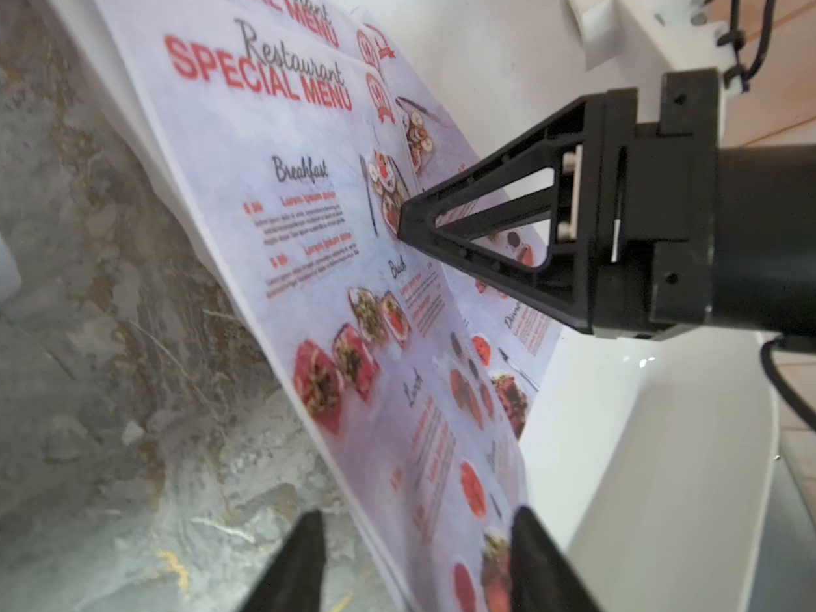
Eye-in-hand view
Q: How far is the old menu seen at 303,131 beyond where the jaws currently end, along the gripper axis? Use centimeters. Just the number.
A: 7.7
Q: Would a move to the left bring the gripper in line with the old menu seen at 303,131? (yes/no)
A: Yes
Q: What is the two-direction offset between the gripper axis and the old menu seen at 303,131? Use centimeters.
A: left by 3.5 and up by 6.5
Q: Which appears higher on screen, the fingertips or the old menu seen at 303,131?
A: The old menu seen at 303,131
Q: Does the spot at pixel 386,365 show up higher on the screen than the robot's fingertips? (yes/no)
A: Yes
